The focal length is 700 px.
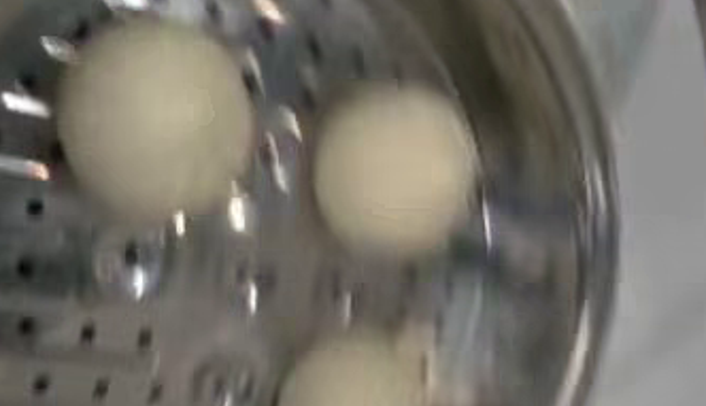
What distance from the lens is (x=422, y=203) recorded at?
30.7 centimetres

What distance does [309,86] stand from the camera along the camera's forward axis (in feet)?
1.054

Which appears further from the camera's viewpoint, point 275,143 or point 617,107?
point 617,107

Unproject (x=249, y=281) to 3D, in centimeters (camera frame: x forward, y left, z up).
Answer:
(30.7, 4.6, -3.5)

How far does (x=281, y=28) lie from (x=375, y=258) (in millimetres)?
115

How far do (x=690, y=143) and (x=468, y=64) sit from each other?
454 millimetres

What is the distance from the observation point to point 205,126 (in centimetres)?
24.4

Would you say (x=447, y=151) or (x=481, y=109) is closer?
(x=447, y=151)

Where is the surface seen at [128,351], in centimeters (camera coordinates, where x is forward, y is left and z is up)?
(27.7, 9.3, -6.2)

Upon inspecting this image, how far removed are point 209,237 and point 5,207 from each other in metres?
0.085

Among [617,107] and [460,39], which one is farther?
[617,107]

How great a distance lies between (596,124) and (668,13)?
0.428 m

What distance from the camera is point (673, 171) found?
70.8cm

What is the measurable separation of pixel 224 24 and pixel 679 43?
53.0 centimetres

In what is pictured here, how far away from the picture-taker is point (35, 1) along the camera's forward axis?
0.245m

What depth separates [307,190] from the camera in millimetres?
322

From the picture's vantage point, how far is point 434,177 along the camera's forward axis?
0.308m

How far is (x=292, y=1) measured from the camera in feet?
1.029

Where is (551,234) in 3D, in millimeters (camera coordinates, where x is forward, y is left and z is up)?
(347, -90, -16)

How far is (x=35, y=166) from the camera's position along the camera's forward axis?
0.251m

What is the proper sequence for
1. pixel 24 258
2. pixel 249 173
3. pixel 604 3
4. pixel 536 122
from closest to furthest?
pixel 24 258
pixel 249 173
pixel 536 122
pixel 604 3

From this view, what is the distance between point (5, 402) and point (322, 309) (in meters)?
0.146

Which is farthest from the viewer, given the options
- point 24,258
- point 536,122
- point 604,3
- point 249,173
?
point 604,3
